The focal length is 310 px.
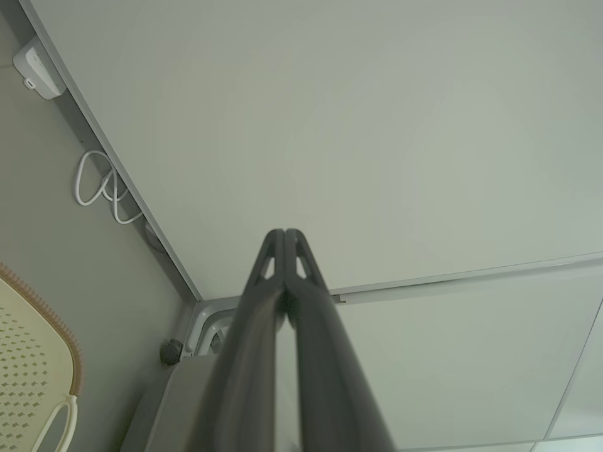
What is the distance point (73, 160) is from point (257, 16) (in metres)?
0.481

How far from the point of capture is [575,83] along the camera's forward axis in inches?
21.58

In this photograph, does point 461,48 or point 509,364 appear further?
point 509,364

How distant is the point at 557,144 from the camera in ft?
2.026

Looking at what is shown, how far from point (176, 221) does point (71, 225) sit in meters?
0.221

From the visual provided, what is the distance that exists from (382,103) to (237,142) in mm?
298

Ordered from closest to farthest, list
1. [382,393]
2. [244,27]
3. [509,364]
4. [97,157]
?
[244,27] → [97,157] → [509,364] → [382,393]

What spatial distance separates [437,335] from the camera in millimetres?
982

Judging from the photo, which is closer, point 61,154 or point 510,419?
point 61,154

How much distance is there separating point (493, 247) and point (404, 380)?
632mm

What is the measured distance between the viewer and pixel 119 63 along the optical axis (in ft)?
1.756

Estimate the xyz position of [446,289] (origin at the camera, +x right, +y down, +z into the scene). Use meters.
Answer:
(0.404, 0.175, 0.863)

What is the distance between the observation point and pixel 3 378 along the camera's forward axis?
0.395 m

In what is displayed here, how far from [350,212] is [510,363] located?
842mm

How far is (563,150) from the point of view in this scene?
62.5 cm

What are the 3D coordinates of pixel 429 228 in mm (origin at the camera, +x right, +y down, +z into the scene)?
(311, 5, 749)

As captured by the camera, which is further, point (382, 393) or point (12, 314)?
point (382, 393)

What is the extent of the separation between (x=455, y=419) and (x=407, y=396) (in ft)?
0.973

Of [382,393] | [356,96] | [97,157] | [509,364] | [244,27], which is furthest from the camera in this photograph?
[382,393]

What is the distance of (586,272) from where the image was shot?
792 millimetres

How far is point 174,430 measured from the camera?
0.557 m

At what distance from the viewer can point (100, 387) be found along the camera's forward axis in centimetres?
60.4

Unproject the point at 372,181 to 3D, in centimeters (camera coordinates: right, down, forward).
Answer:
(15.7, -9.9, 67.6)
